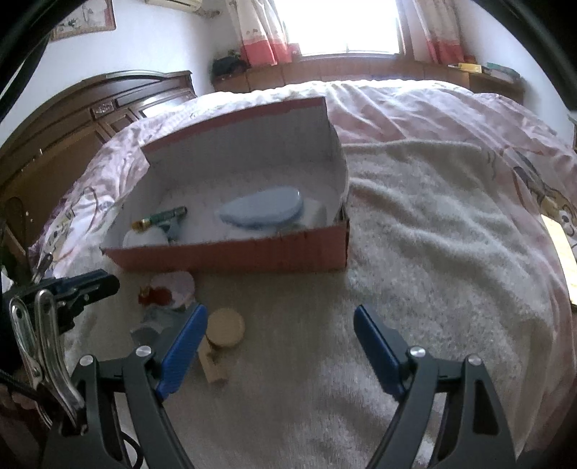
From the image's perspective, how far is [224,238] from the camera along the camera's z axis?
0.745 feet

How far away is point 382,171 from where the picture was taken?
237 mm

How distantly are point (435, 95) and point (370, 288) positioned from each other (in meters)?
0.577

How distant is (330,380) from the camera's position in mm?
126

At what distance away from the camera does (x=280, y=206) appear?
0.178 meters

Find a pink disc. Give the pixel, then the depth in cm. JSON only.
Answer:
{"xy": [178, 283], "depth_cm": 20.2}

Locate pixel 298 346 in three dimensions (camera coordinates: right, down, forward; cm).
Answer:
(1.3, 7.1, 14.7)

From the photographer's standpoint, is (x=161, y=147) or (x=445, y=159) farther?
(x=161, y=147)

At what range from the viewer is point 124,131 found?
58.6 centimetres

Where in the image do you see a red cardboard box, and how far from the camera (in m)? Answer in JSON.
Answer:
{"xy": [252, 254], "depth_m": 0.166}

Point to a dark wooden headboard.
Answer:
(72, 119)

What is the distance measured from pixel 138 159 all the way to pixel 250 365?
0.695m

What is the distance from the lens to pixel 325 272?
7.01 inches

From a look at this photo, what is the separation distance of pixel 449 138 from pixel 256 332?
1.249 feet

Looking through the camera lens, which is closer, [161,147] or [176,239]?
[176,239]

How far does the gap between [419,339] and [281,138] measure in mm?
257

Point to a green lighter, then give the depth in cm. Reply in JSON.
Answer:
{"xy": [164, 218], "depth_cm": 22.9}

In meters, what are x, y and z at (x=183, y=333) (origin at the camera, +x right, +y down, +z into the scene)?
(-0.041, 0.037, 0.083)

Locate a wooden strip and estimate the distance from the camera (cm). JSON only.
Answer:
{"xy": [212, 364], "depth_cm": 14.9}

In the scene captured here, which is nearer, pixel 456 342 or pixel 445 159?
pixel 456 342

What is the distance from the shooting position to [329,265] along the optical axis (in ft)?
0.567

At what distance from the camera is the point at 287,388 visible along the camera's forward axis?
5.11 inches

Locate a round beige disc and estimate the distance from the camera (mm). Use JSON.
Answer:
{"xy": [225, 323], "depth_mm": 161}
